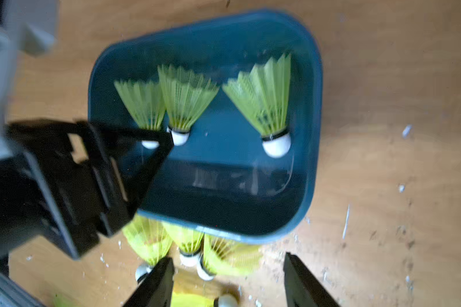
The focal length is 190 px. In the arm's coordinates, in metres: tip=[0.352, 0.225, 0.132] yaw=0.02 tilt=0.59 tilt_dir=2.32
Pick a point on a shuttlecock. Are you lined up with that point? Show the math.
Shuttlecock: pixel (190, 91)
Where the gripper would land: (268, 207)
Gap right in the picture ~ -0.074 m
Gap up in the picture ~ 0.109 m
Picture right, in the arm's axes = (cos(yaw), sin(yaw)) = (cos(0.02), sin(0.02)) = (1.000, 0.020)
Picture up, in the arm's axes = (-sin(yaw), cos(yaw)) = (-0.020, 1.000)
Move = gap right * picture right + gap up * picture up = -0.074 * (1.000, 0.020) + 0.109 * (-0.020, 1.000) = (-0.076, 0.108) m
New position = tip + move = (0.352, 0.225) + (-0.076, 0.108) = (0.276, 0.333) m
Length of the move = sqrt((-0.076)**2 + 0.108**2) = 0.132 m
Lined up (within 0.02 m)? 0.132 >= 0.02, so no
